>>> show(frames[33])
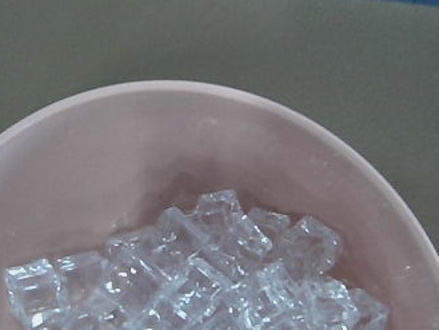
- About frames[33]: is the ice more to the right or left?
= left
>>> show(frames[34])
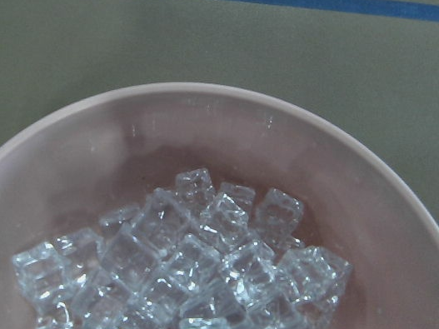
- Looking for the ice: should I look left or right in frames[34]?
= left
